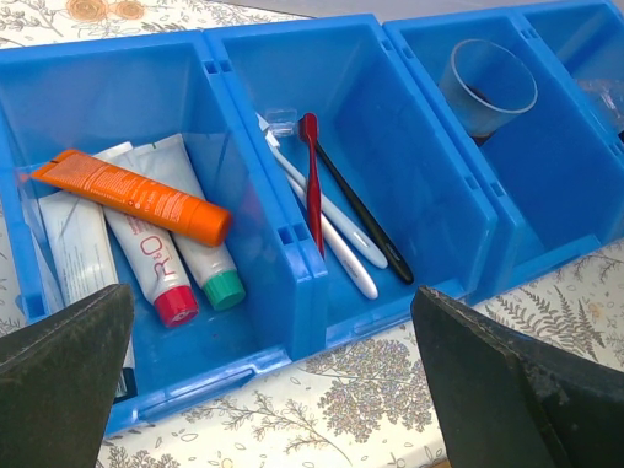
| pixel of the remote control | not in the image |
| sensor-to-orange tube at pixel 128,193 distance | 336mm |
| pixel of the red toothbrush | 312,181 |
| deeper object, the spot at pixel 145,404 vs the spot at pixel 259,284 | the spot at pixel 259,284 |
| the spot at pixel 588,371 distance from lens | 85mm |
